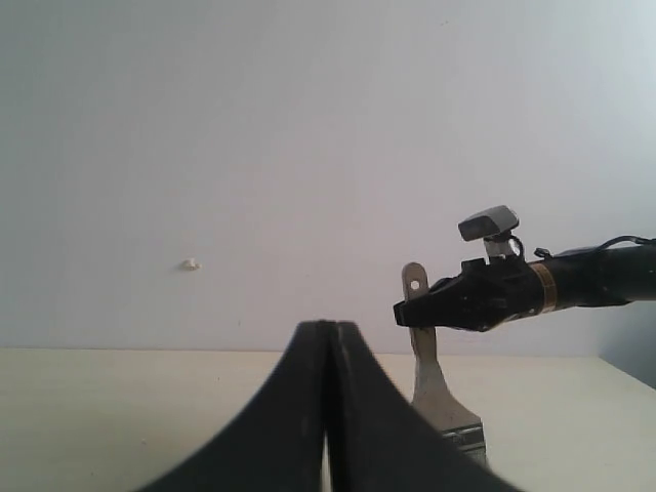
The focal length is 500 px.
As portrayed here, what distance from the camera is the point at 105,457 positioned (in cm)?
47.8

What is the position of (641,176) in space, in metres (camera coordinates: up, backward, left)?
(0.070, -0.772, -0.477)

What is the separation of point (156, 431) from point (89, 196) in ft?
0.938

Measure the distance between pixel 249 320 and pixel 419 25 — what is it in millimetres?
452

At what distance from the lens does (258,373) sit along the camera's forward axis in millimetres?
686

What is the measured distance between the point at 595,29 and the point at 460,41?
0.193 m

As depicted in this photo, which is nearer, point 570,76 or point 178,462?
point 178,462

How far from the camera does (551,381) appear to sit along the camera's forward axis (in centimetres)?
75.4

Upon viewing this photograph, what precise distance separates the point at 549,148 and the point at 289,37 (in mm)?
399

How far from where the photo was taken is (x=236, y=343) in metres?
0.714

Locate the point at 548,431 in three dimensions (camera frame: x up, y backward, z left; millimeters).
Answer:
(-249, -611, -267)

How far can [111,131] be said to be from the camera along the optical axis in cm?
60.1

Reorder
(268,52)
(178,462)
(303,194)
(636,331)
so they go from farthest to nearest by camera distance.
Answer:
(636,331)
(303,194)
(268,52)
(178,462)

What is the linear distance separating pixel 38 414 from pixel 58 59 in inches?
15.00

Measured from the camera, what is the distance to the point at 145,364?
65.5 centimetres

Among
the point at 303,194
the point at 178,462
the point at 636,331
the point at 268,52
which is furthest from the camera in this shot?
the point at 636,331

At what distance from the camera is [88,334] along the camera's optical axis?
0.666 m

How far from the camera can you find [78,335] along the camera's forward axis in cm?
66.4

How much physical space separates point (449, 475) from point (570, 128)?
0.759 m

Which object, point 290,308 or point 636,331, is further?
point 636,331

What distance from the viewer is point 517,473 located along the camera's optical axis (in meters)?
0.517

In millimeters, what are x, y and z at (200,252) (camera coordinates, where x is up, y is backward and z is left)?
(-39, -666, 166)

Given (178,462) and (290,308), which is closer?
(178,462)
